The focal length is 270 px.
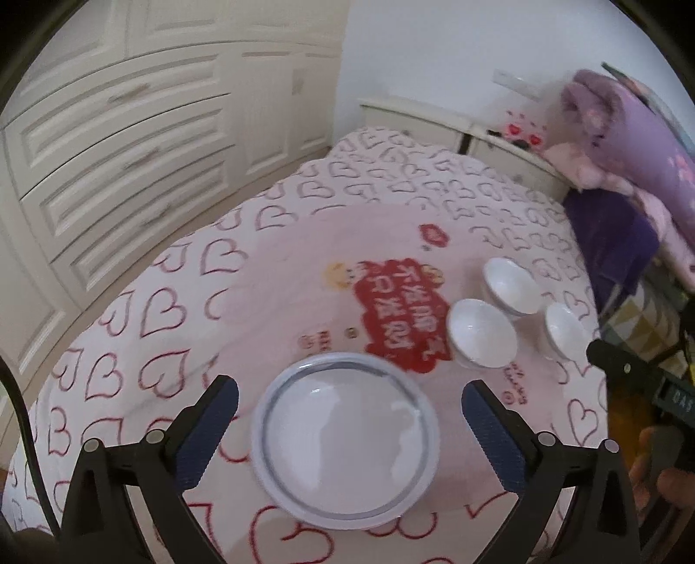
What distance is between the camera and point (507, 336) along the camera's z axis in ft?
1.370

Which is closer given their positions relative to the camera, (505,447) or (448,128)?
(505,447)

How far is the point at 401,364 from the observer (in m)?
0.374

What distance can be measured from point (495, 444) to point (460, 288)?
0.445 m

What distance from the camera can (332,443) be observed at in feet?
0.961

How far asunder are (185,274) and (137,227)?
415mm

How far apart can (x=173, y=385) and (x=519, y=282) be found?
0.663 m

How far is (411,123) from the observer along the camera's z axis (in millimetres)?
1021

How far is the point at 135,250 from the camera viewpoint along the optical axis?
648mm

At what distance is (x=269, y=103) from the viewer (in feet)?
2.835

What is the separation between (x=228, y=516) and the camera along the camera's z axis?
21.6 centimetres

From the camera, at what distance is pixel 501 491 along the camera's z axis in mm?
254

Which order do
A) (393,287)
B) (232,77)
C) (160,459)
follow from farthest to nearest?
(232,77), (393,287), (160,459)

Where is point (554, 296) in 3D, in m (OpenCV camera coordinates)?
(0.473, -0.003, 0.499)

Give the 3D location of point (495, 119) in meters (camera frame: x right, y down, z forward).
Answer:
(0.775, -0.931, 1.055)

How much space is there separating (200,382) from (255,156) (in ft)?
3.155

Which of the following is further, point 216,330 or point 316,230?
point 316,230
